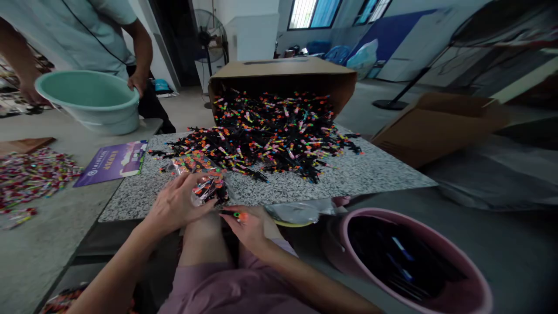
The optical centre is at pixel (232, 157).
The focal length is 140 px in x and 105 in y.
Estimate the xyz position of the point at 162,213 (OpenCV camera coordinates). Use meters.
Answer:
(-0.109, 0.115, 0.211)

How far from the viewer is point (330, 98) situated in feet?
1.92

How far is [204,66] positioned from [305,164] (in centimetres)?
218.3

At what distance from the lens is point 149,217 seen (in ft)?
0.70

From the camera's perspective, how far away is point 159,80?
2680 mm

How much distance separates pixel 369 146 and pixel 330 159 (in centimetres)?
25.3

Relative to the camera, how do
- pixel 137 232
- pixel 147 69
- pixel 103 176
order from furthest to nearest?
pixel 147 69 → pixel 103 176 → pixel 137 232

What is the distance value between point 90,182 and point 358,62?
4974 millimetres

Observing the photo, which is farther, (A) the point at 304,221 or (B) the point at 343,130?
(B) the point at 343,130

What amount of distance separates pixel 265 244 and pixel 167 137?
0.77 m

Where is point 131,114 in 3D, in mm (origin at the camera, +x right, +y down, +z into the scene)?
(-488, -273, 656)

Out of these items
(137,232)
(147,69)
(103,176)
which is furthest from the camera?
(147,69)

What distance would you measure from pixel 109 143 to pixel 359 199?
5.015 ft

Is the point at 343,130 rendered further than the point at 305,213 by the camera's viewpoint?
Yes

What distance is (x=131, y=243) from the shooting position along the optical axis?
19.7cm

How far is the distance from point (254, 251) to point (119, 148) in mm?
842

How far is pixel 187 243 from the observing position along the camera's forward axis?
43.8 cm

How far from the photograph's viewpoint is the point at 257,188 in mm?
469

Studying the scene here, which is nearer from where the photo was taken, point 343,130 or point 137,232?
point 137,232

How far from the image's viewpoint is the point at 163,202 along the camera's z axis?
219mm

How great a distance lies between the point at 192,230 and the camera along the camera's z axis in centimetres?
46.6

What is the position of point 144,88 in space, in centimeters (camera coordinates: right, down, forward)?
(-45.3, -46.5, 69.7)

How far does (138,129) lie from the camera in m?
0.90
